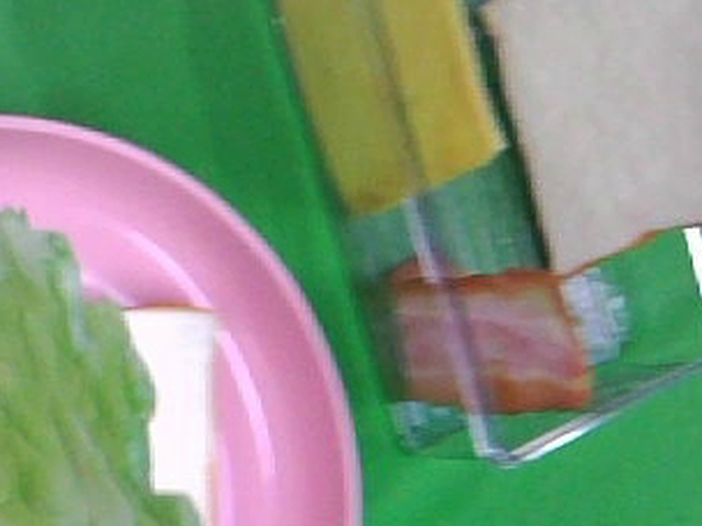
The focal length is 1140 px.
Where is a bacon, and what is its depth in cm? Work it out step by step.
Position in the image: (527, 344)
Endpoints: (487, 402), (493, 275)
Apparent span = √((493 − 487)² + (402 − 275)²) = 127 px
True span ≈ 4.0 cm
Distance from the camera = focal length × true span ÷ apparent span = 1140 × 4.0 ÷ 127 = 35.9 cm
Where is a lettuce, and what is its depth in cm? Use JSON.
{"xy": [56, 342], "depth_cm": 15.5}
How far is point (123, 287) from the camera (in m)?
0.332
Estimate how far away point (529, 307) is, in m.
0.327
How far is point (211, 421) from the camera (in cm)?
32.5
